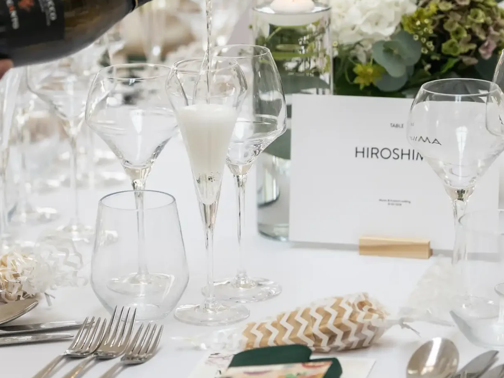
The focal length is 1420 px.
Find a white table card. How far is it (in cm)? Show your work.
Location: (366, 175)
Edges: (292, 139), (497, 207)
Size in pixels = sqrt((497 - 292)^2 + (207 - 139)^2) = 216 px
Physical size: about 21.0 cm
Depth = focal length * physical size / size in pixels = 1420 * 21.0 / 216 = 138.1 cm
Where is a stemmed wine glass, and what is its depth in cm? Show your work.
Location: (209, 159)
Edges: (199, 59), (211, 323)
Size in pixels = sqrt((211 - 199)^2 + (323 - 59)^2) = 264 px
Physical size: about 22.8 cm
Depth = focal length * physical size / size in pixels = 1420 * 22.8 / 264 = 122.6 cm
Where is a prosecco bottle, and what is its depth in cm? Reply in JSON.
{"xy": [62, 2], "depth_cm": 132.2}
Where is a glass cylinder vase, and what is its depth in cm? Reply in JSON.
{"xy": [294, 60], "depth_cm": 141.8}
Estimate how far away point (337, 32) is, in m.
1.453
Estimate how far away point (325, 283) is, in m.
1.319
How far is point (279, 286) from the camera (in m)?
1.311
